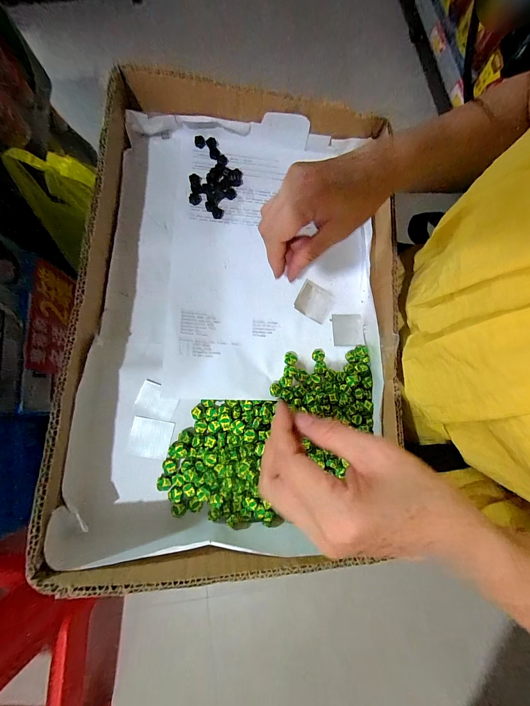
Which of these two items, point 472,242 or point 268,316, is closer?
point 472,242

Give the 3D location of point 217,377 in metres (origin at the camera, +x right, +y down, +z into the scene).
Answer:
(-0.046, 0.024, 0.273)

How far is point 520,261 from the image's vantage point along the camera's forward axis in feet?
0.485

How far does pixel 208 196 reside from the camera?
310 millimetres

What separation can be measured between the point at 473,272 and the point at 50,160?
0.540 meters

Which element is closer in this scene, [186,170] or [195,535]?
[195,535]

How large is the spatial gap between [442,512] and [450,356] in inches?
3.68

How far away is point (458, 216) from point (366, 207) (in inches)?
2.53

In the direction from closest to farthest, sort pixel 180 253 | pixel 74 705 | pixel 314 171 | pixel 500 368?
pixel 500 368, pixel 314 171, pixel 180 253, pixel 74 705

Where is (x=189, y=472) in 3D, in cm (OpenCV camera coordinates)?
(-6.6, 10.5, 24.7)

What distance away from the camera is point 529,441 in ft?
0.488

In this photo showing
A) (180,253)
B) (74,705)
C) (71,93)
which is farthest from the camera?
(71,93)

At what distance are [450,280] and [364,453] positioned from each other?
129 millimetres

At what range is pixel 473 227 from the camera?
6.94 inches

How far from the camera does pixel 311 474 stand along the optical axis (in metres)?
0.156

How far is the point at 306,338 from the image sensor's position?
30.7cm

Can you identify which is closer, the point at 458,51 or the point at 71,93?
the point at 458,51

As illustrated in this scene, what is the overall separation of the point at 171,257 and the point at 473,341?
269 millimetres

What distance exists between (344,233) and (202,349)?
165 mm

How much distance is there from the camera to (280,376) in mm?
288

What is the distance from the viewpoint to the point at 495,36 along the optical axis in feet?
2.248

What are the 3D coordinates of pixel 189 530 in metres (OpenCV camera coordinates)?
(-0.065, 0.153, 0.242)

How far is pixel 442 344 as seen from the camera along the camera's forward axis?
188 mm
